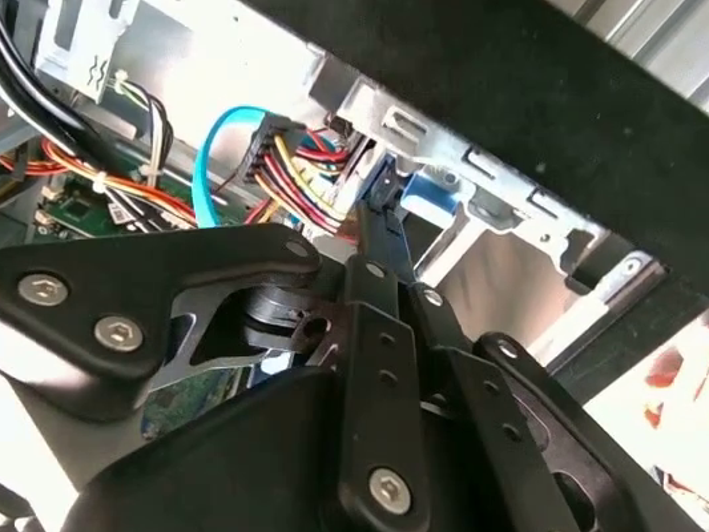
Q: I want to know how far pixel 651,418 is from the camera. (in mm)
A: 399 mm
Q: pixel 624,57 further than 70 mm from cam
A: yes
Q: distance camera pixel 512,174
(in mm)
A: 142 mm
Q: Compute the depth of pixel 24,424 in camera coordinates. (in mm)
A: 66 mm
Q: Pixel 303,528 — depth in mm?
A: 63 mm
Q: Pixel 623,250 — depth in mm?
A: 153 mm
Q: What's the depth of pixel 484,291 in this frame in mm?
A: 282 mm
